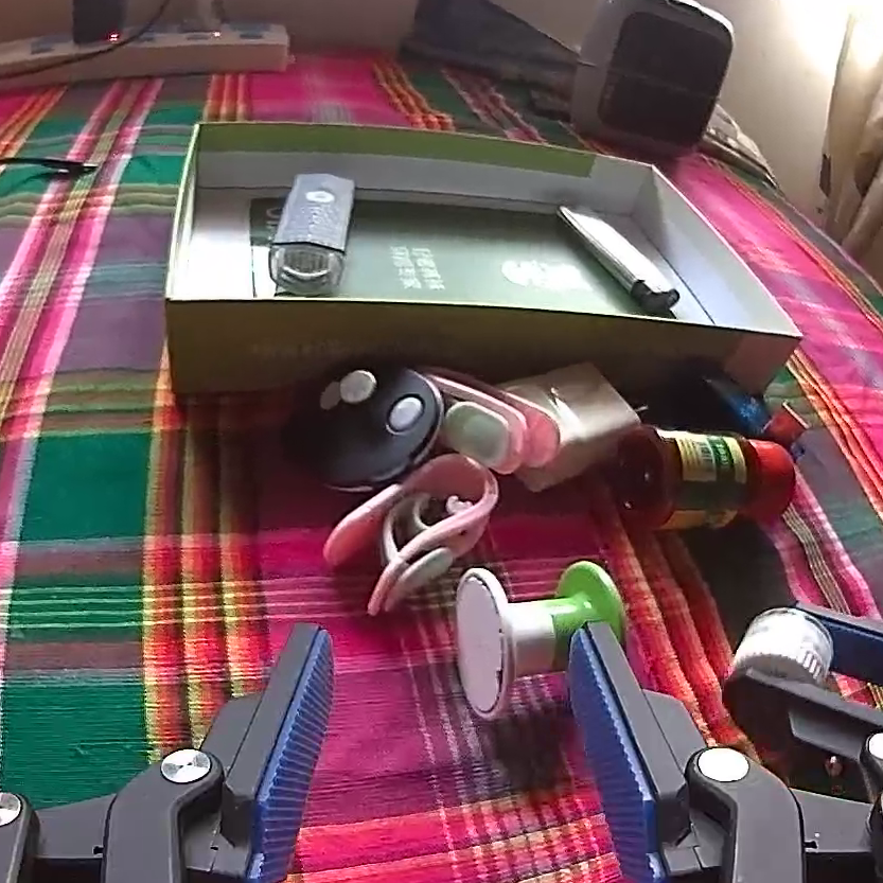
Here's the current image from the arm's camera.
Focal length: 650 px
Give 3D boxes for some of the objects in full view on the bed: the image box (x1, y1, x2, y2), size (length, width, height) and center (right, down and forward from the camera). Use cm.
1. black round gadget: [285, 364, 444, 492]; [3.8, 3.4, 2.6]; [-2.1, -0.2, 18.0] cm

